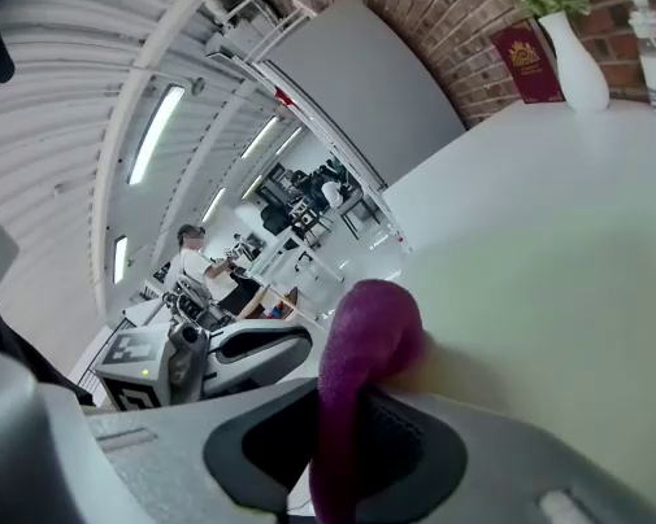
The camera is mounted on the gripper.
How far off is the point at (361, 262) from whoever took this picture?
Somewhere near 210 centimeters.
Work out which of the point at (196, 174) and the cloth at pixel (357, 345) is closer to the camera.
The cloth at pixel (357, 345) is closer.
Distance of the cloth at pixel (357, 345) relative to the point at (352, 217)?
~317 centimeters
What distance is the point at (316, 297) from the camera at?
About 230 centimeters from the camera.
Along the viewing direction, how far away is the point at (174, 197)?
It's roughly 341 centimeters from the lens.
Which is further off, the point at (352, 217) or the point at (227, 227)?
The point at (227, 227) is more distant.
